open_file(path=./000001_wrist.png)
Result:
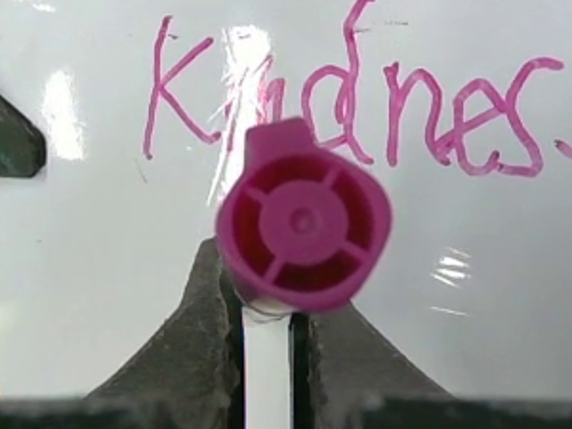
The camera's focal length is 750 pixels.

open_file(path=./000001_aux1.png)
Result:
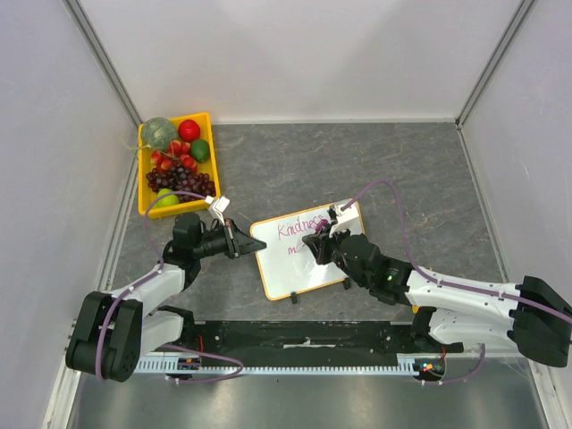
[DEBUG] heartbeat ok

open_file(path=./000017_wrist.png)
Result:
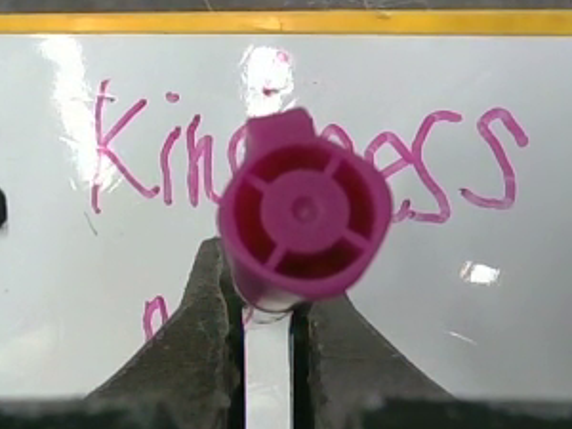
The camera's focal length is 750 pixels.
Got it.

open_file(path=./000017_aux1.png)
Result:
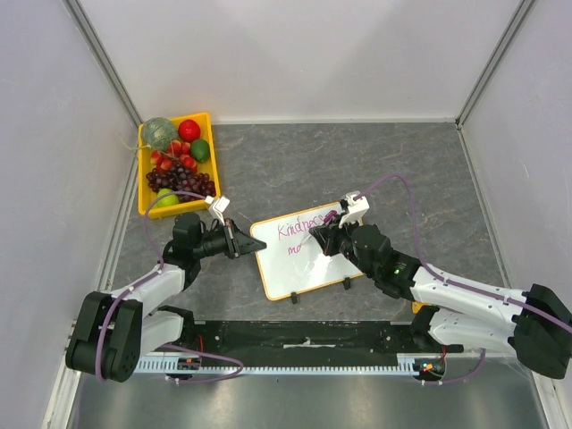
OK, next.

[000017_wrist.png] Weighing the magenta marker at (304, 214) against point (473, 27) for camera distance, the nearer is the magenta marker at (304, 214).
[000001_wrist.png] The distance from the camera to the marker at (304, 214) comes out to 3 inches.
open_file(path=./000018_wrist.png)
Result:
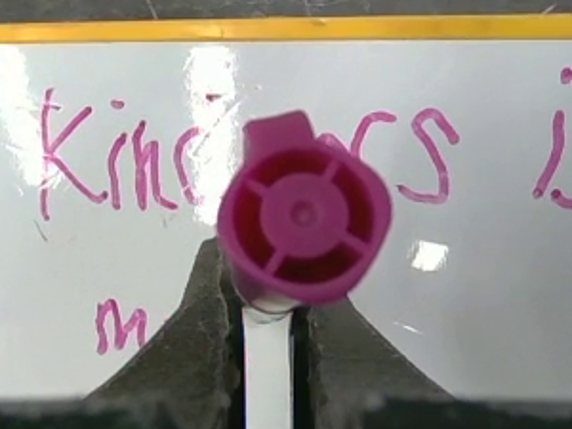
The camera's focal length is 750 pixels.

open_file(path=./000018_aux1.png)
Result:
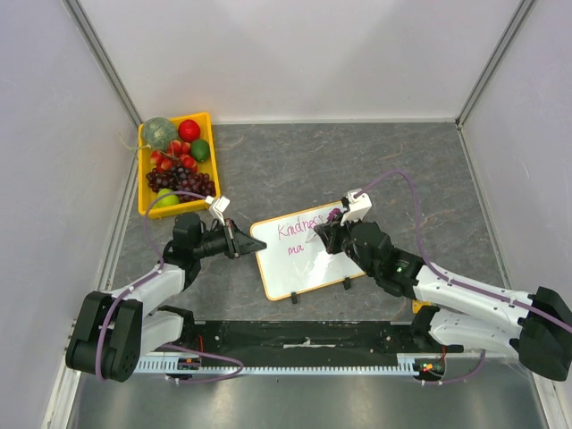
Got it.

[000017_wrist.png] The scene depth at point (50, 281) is 10 inches.
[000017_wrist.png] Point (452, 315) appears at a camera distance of 7 inches.
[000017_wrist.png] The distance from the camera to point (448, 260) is 7 inches.
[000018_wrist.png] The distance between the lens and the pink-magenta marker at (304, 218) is 3 inches.
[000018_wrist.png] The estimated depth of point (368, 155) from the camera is 7 inches.
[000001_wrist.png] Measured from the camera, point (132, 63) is 8 inches away.
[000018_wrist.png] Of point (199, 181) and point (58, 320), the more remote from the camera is point (58, 320).
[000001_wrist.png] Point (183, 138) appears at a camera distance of 8 inches.
